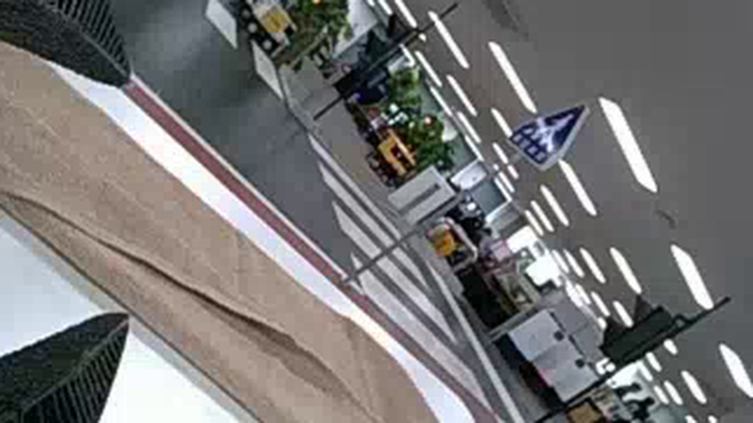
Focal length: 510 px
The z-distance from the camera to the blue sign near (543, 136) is 10.8 feet.
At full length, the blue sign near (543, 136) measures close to 1.4 feet.
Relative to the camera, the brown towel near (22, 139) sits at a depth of 1.0 feet.
